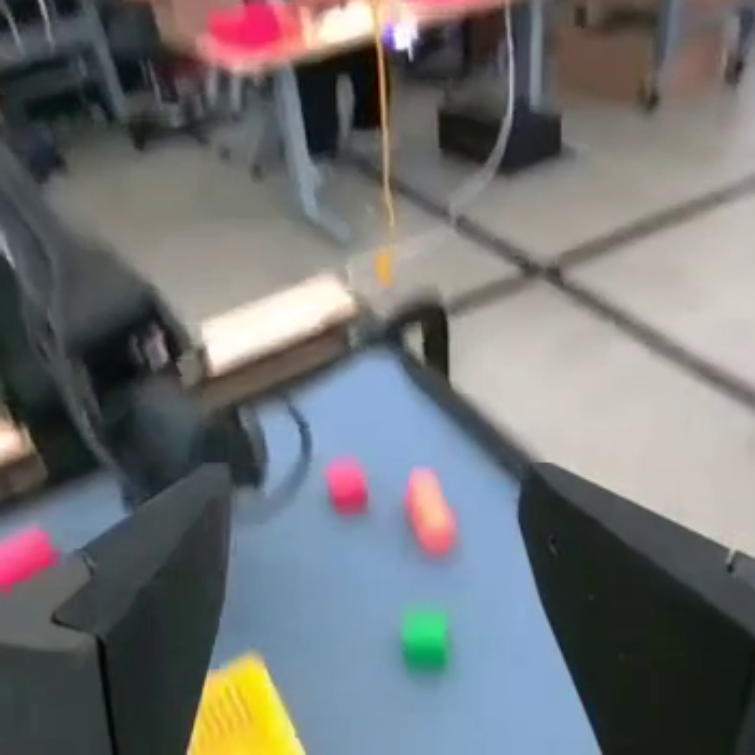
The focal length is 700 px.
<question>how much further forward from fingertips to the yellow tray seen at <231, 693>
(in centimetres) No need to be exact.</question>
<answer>I'd say 27 centimetres.</answer>
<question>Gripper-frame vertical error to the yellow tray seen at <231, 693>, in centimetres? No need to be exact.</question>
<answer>It's 31 centimetres down in the gripper's frame.</answer>
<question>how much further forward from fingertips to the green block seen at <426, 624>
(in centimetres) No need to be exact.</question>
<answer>I'd say 31 centimetres.</answer>
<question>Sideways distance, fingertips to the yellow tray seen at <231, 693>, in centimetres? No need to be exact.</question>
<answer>Estimate: 6 centimetres left.</answer>
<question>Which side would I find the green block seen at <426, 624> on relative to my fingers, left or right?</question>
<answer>Right, no doubt.</answer>
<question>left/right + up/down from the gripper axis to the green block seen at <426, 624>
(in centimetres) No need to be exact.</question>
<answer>Go 7 centimetres right and 29 centimetres down.</answer>
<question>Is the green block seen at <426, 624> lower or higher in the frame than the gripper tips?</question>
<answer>In the frame, the green block seen at <426, 624> appears lower than the gripper tips.</answer>
